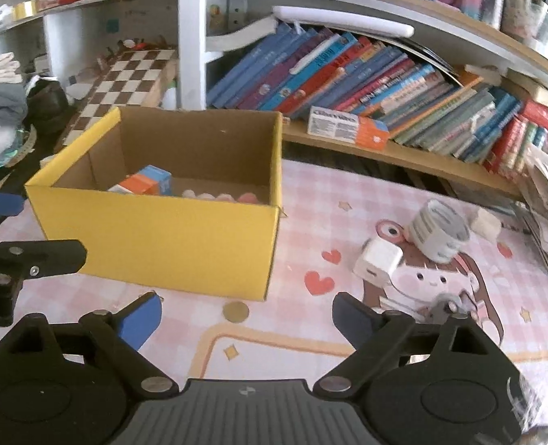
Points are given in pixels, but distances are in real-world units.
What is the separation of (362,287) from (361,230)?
0.100m

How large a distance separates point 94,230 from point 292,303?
206 millimetres

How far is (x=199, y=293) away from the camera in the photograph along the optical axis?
29.3cm

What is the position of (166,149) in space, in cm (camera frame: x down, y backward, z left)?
(-10.8, -41.7, 15.5)

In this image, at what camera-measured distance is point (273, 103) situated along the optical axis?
1.824 feet

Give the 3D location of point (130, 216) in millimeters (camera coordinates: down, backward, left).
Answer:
(-5, -231, 118)

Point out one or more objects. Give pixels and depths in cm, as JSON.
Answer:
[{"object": "white charger cube", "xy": [377, 264], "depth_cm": 32.0}, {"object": "yellow cardboard box", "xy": [158, 233], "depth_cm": 24.3}, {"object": "coin", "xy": [235, 311], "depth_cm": 28.5}]

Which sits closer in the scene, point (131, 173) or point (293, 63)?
point (131, 173)

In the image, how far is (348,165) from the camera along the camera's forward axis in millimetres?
603

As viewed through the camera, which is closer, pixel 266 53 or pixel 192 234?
pixel 192 234

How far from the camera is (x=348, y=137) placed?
52.0 cm

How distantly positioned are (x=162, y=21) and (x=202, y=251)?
730 millimetres

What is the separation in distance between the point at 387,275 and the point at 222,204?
200 mm

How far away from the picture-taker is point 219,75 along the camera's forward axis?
0.557 metres

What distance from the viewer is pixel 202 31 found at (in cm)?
41.6

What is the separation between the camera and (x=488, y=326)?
0.961ft

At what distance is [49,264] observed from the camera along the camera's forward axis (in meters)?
0.112

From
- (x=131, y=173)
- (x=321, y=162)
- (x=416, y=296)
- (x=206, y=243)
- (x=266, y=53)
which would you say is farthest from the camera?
(x=321, y=162)
